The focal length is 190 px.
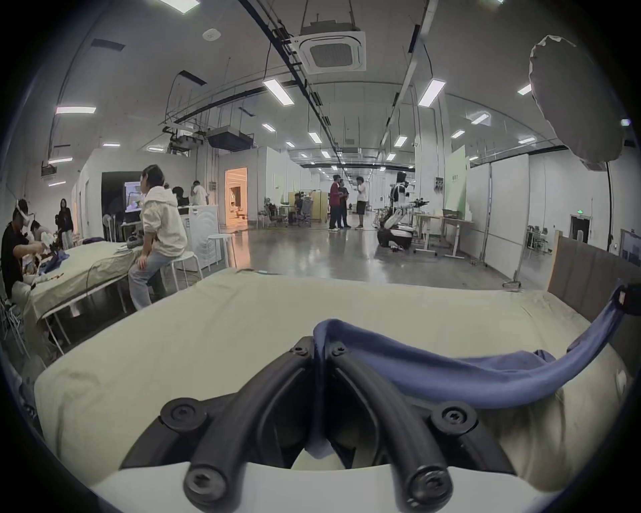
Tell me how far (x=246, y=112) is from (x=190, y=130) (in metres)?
2.98

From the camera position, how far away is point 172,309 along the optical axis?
0.53 meters

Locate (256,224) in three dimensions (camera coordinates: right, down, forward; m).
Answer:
(-2.426, -1.251, 6.835)

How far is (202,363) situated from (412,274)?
2.42m

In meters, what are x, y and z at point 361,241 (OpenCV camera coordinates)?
(0.932, -0.354, 4.282)

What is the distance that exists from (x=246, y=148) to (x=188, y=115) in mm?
2882

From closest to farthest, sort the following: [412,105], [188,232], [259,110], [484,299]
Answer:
[484,299]
[188,232]
[412,105]
[259,110]

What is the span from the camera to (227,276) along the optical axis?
0.85m

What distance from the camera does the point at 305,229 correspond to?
5930 millimetres

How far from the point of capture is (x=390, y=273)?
232.5 cm

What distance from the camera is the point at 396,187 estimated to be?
11.038 feet

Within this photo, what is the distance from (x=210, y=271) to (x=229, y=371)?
223.2cm

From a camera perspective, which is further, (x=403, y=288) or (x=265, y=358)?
(x=403, y=288)

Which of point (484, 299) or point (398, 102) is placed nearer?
point (484, 299)

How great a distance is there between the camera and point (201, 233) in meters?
2.11

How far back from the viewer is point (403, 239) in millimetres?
3470

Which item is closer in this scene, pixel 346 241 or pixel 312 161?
pixel 346 241

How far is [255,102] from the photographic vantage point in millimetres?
5531

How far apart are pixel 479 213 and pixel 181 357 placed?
406.7 cm

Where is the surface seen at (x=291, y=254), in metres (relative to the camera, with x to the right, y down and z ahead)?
(-0.494, -0.047, 3.259)

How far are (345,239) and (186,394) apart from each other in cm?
446.1

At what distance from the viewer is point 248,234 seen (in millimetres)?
5285

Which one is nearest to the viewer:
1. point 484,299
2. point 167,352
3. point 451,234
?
point 167,352
